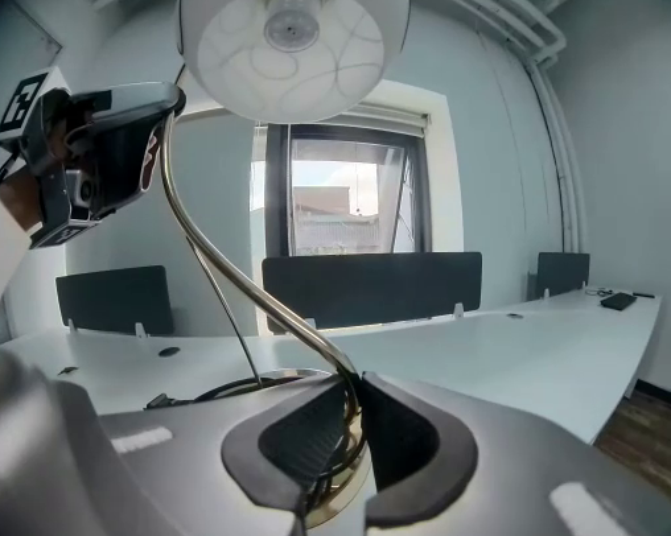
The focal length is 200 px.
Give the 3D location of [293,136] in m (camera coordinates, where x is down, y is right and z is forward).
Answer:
(-0.655, -0.219, 0.904)

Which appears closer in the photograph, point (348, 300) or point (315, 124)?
point (348, 300)

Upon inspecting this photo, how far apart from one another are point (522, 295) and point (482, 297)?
0.35 metres

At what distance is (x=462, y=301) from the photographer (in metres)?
0.65

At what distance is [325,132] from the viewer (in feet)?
2.97

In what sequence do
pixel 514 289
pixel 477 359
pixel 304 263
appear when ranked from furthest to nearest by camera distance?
pixel 514 289 > pixel 304 263 > pixel 477 359

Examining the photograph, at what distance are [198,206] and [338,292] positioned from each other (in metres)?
0.67

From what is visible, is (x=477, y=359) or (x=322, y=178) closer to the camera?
(x=477, y=359)

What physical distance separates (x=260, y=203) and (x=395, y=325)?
75.4cm

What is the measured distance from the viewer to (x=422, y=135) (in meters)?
0.90

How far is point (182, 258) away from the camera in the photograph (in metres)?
0.73

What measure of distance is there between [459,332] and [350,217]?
0.84 metres

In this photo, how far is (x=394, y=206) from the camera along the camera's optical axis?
1.21 metres

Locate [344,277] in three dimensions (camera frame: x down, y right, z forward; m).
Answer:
(0.030, 0.026, 0.605)

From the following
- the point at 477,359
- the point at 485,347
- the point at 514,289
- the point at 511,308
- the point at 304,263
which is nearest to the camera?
the point at 477,359

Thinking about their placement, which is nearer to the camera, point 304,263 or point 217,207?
point 304,263

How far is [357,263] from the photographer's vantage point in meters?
0.60

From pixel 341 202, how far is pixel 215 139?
27.01 inches

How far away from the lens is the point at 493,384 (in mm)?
267

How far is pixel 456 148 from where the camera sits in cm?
70.5

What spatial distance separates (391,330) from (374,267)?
8.43 inches

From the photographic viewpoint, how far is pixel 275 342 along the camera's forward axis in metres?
0.57

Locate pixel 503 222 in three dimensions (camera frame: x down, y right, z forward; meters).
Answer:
(-0.235, 0.814, 0.765)
